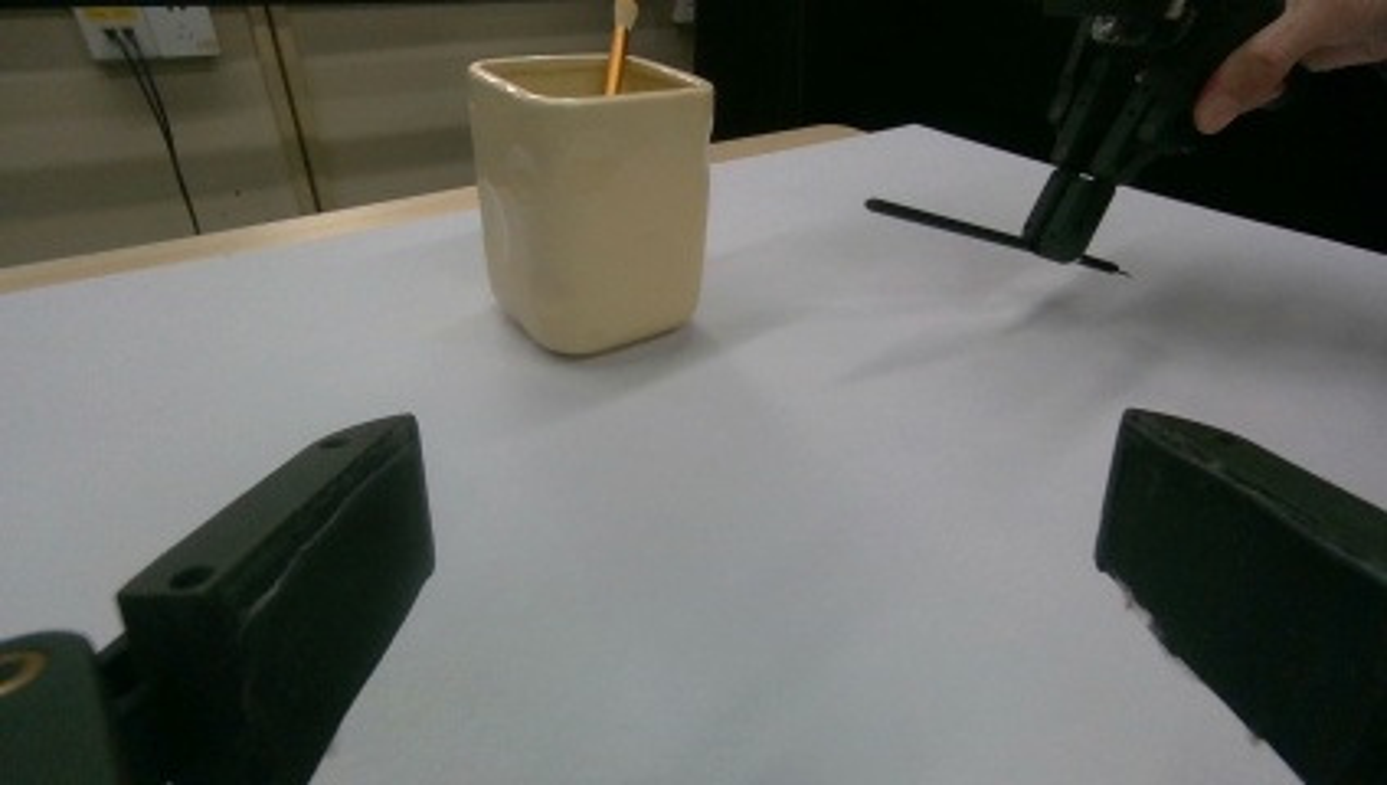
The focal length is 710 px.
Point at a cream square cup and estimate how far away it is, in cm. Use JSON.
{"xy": [590, 155], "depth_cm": 25.9}
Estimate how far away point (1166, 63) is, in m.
0.293
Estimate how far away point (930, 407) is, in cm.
30.1
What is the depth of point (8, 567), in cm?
20.7
